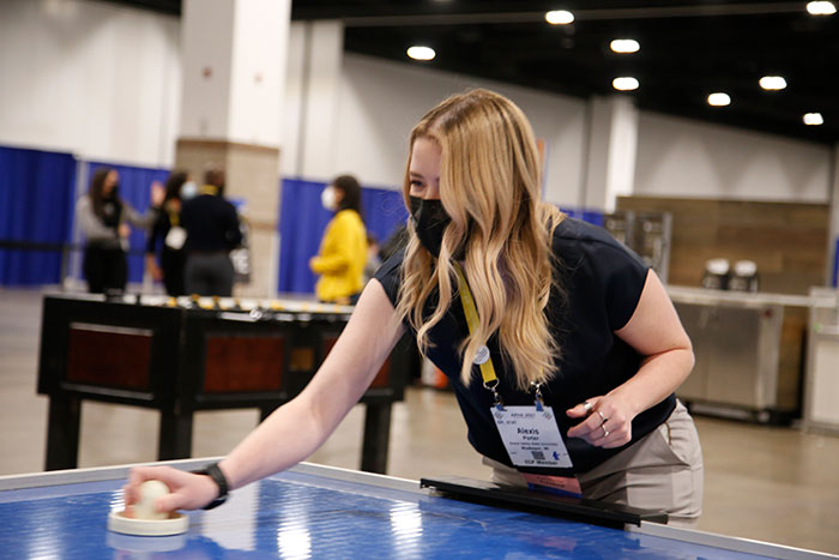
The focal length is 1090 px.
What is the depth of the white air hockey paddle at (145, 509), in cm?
145.2
